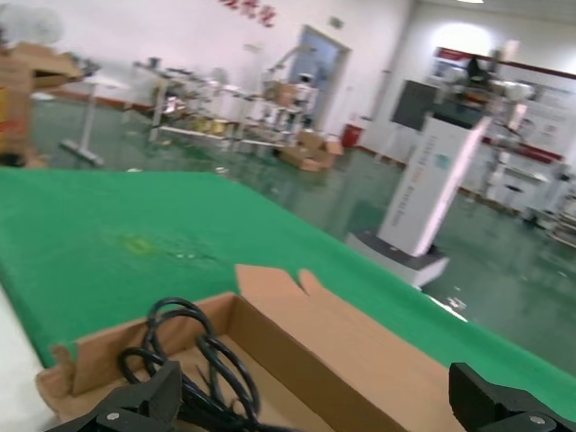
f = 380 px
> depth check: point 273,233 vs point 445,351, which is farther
Point 273,233
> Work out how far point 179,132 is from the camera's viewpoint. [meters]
4.48 m
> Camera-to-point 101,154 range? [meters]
3.30 m
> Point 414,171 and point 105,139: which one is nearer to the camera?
Point 414,171
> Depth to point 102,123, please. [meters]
4.13 m
